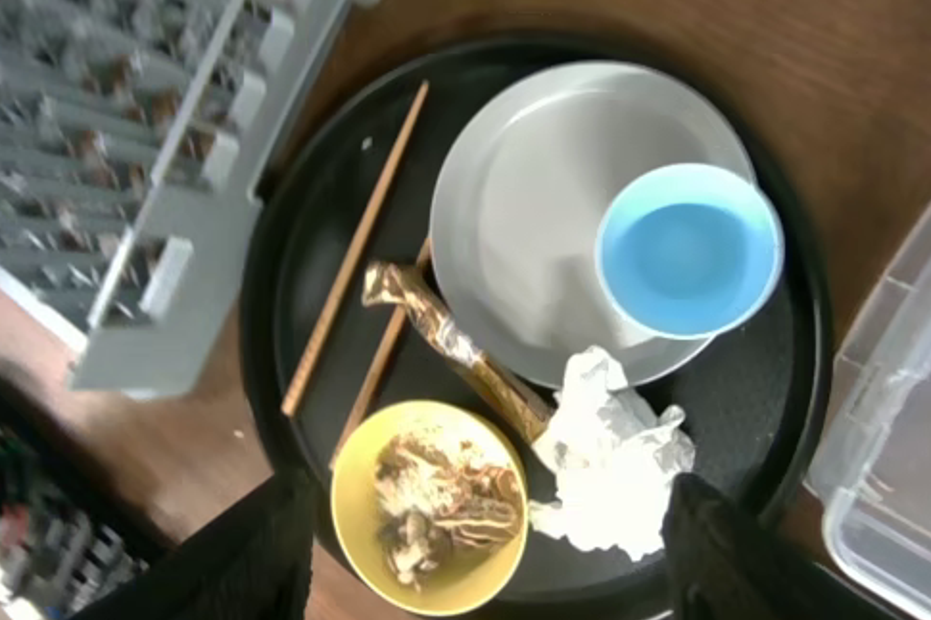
Q1. Should the end effector go left or right so it's aligned with the gold-brown wrapper?
A1. left

Q2. Would the hand remain short of the gold-brown wrapper following a 40cm forward move along its axis? (Y/N)
A2. N.

Q3. gripper to the black tray at (747, 388): go left or go right?
A3. right

Q4. Compute the x-y correction (gripper frame, no approach) needed to point the gripper at the yellow bowl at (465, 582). Measure in centimeters. Leave out the unit. Count right and up as positive.
A4. (-1.2, -23.7)

